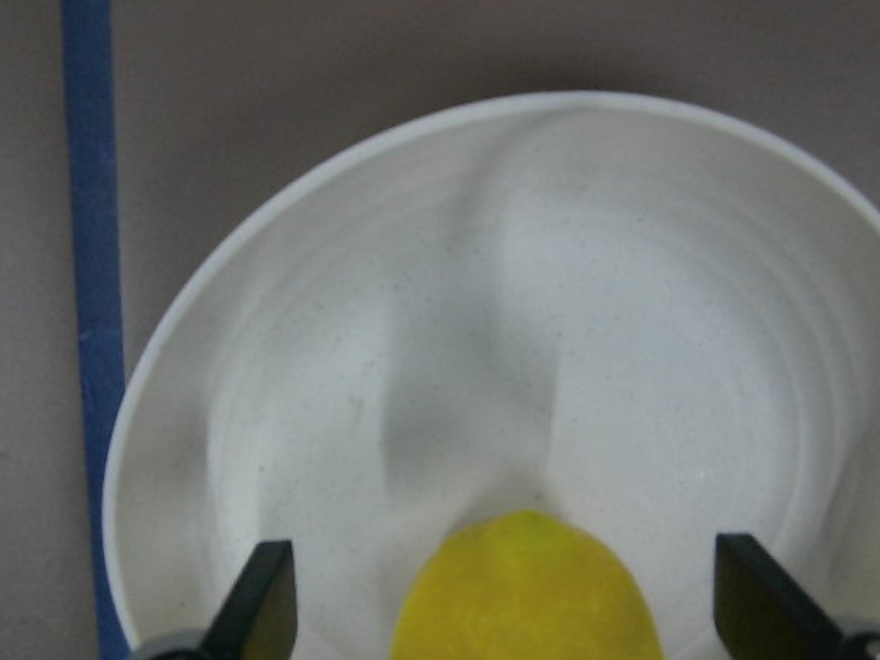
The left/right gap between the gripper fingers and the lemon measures 3 mm right.
